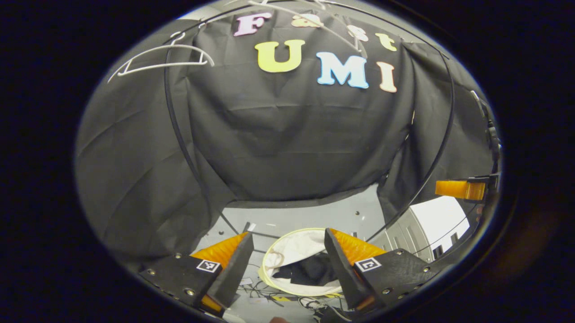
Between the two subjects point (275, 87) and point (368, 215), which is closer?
point (275, 87)

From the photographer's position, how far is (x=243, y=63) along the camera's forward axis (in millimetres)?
661

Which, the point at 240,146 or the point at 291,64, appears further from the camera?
the point at 240,146

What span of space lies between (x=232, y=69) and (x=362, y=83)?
32.33 inches

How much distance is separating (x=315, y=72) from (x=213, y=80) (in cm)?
65.4

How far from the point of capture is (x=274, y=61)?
2.202 feet

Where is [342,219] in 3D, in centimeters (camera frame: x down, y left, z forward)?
(55.6, -48.7, 109.6)

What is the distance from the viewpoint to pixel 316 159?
962mm

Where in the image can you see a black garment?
[310,271]

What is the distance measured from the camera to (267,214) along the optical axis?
48.06 inches

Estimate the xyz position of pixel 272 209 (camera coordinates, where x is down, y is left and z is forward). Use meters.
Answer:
(0.481, 0.136, 1.260)

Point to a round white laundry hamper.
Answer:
[292,251]

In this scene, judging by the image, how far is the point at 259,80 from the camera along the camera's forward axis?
73.4 cm

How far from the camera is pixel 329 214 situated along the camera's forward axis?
115.8cm

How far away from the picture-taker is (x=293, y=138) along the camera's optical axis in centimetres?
87.0

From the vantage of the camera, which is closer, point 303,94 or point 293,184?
point 303,94

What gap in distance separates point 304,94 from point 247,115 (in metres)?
0.380

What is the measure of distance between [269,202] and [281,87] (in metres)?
1.066

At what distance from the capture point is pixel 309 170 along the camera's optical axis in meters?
1.017
